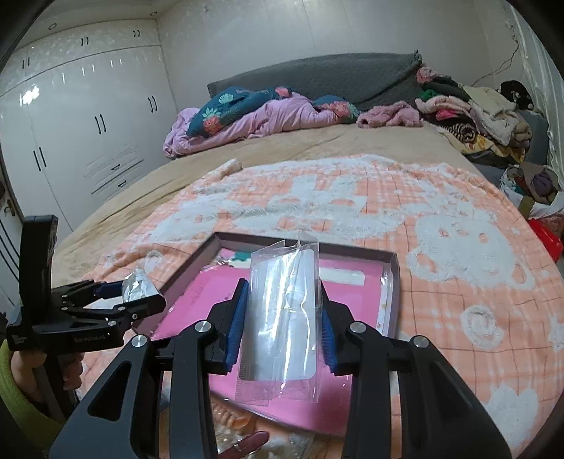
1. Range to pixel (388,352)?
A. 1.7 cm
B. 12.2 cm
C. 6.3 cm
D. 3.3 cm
C
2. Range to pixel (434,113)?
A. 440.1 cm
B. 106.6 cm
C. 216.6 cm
B
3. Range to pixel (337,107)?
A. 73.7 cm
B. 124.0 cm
B
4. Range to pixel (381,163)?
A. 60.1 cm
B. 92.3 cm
A
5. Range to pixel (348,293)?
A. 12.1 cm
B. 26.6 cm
B
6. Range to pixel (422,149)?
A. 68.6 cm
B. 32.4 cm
A
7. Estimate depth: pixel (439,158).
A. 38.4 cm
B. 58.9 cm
B
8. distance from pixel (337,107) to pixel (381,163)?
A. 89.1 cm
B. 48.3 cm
A
